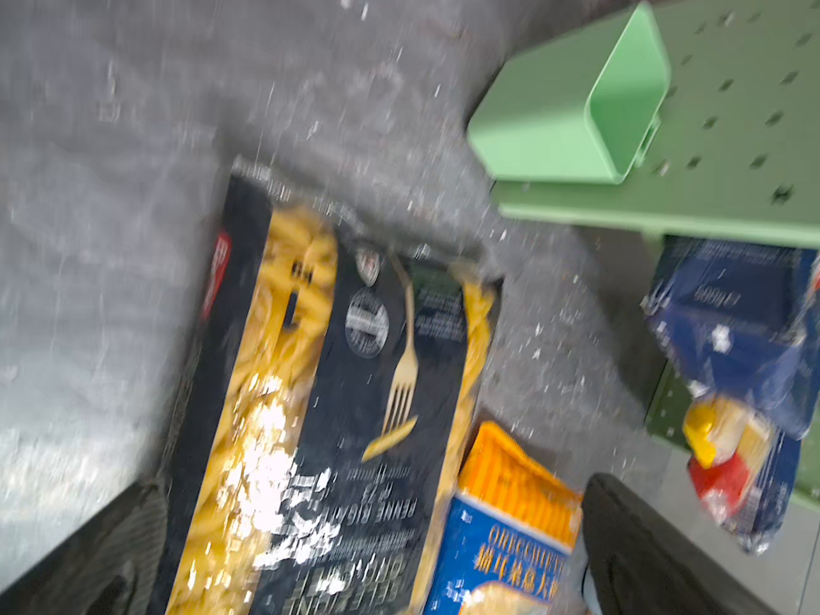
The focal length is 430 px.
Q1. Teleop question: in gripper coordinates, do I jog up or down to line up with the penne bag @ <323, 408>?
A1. Down.

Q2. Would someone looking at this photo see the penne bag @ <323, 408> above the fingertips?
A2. Yes.

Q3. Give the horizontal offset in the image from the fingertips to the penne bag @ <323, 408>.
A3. Left: 2.4cm.

